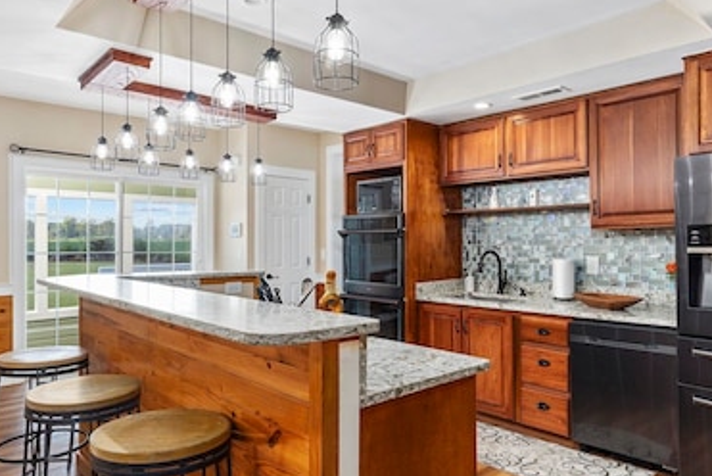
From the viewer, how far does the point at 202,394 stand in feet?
6.26

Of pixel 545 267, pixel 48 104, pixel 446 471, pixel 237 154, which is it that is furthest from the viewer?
pixel 237 154

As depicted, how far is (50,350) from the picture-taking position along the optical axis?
9.18 ft

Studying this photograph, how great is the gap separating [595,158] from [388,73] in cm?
162

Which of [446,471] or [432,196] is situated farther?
[432,196]

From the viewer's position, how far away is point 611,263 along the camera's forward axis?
3788mm

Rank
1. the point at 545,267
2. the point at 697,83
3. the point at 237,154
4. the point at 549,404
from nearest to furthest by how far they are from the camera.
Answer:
the point at 697,83 < the point at 549,404 < the point at 545,267 < the point at 237,154

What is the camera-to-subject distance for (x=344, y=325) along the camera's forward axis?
4.58 feet

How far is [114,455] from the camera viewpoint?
144 cm

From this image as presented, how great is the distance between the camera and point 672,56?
116 inches

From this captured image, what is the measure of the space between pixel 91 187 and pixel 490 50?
161 inches

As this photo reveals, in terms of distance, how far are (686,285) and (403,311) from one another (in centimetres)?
210

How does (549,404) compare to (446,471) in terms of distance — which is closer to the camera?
(446,471)

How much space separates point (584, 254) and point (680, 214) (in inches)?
47.7

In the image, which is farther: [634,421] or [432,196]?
[432,196]

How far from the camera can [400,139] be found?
4410 mm

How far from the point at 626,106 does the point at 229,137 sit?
422 cm

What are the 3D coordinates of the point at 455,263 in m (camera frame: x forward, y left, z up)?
(4.68, -0.88, -0.23)

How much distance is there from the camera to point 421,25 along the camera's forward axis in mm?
3234

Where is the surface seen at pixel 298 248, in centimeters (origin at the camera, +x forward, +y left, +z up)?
(641, 69, -13)

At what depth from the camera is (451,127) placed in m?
4.52

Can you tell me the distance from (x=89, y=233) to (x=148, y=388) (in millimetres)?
3650

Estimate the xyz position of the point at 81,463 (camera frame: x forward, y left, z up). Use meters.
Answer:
(2.95, 1.52, -1.25)
